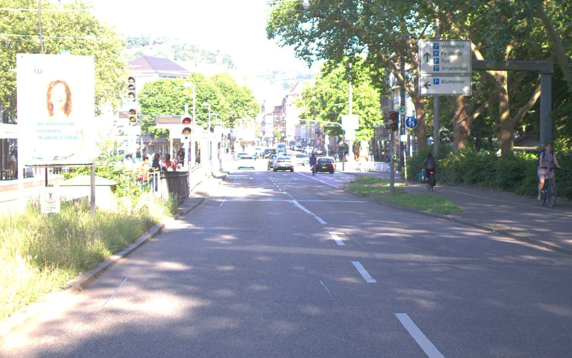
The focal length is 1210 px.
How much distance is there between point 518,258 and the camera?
61.5 ft

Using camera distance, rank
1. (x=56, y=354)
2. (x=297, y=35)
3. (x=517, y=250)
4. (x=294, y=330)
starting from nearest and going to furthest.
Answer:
(x=56, y=354)
(x=294, y=330)
(x=517, y=250)
(x=297, y=35)

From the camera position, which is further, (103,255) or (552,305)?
(103,255)

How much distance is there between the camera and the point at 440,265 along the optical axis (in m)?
17.2

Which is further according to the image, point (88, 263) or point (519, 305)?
point (88, 263)

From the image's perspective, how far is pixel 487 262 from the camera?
18.0 metres

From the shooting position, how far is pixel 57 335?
1042 cm

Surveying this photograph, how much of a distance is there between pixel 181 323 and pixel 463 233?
531 inches

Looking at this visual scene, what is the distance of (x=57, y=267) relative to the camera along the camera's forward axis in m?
13.7

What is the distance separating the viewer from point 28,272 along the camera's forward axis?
12992 mm

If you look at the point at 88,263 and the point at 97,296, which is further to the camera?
the point at 88,263

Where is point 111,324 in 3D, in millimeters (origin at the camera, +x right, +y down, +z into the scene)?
(-1591, 1320, 11042)

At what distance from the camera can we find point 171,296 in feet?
43.3

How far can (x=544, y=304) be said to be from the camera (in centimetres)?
1270

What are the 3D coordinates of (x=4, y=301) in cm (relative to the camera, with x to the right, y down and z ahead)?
(-262, 113, 1125)

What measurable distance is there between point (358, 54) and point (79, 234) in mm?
50676

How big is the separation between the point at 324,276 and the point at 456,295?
2.48m

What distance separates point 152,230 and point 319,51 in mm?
42795

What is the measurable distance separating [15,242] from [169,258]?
2.93m

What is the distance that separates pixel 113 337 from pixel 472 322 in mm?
3277

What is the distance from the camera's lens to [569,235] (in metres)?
22.5

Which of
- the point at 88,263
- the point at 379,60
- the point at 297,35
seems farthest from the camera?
the point at 379,60

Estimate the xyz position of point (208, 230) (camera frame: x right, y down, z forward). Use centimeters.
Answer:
(-152, 101, 2372)
